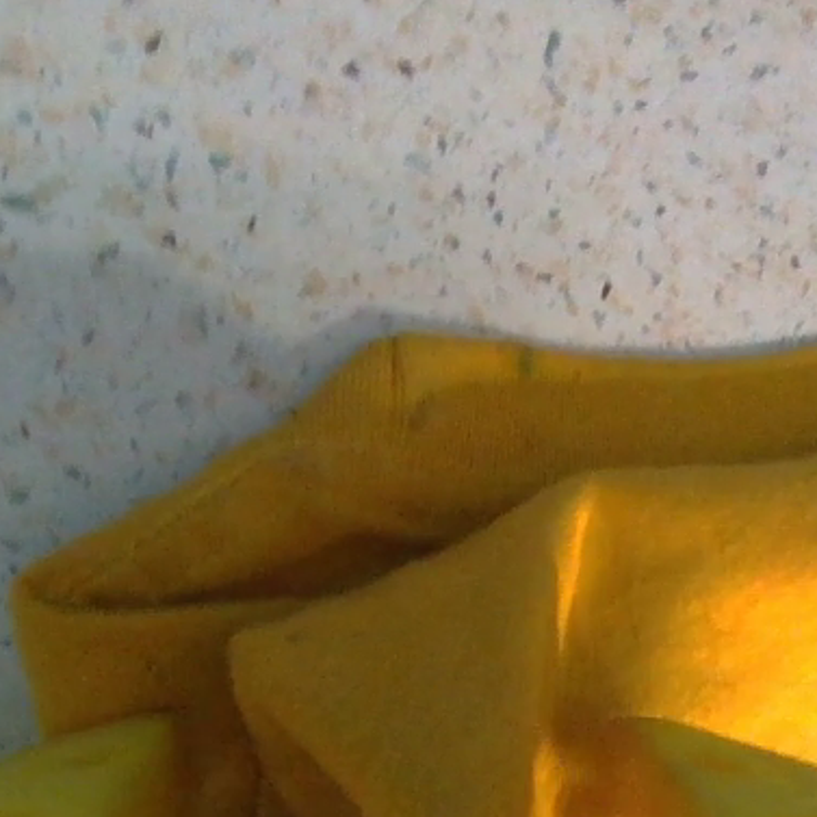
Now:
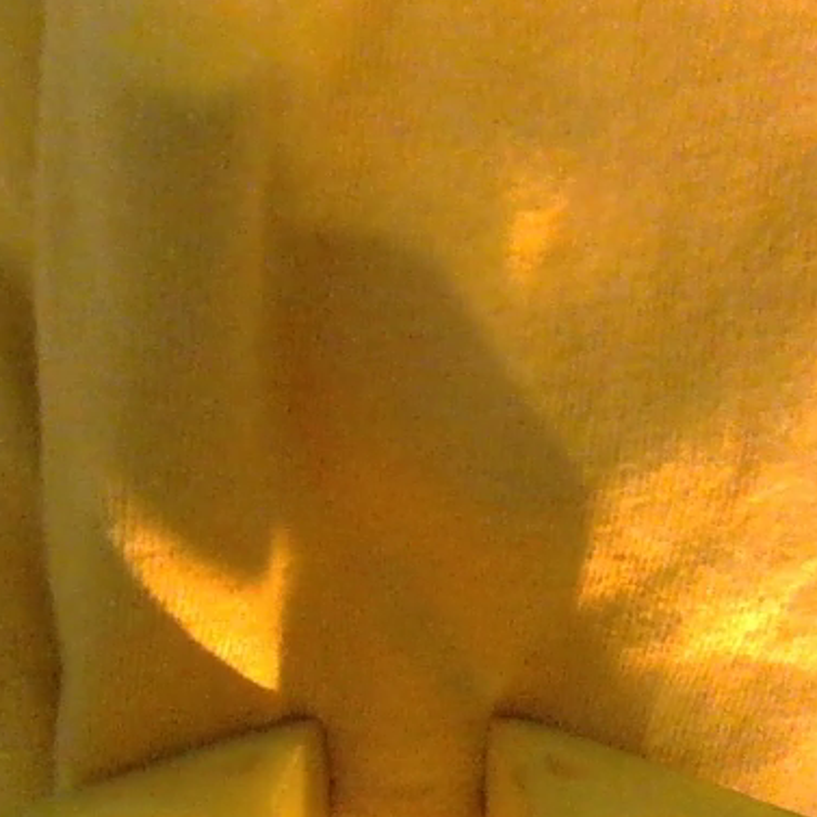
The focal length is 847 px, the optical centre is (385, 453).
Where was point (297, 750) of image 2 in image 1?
moved
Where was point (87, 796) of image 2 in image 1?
on the gripper
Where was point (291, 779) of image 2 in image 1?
moved
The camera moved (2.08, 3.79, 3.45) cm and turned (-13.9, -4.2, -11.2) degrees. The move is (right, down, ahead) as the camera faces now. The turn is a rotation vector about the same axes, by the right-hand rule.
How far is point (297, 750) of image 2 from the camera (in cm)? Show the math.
Same point in image 1: it moved, so can't triangulate
Estimated depth ~ 7.9 cm
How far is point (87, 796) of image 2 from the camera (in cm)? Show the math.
Same point in image 1: it moves with the camera, so can't triangulate
Estimated depth ~ 7.1 cm
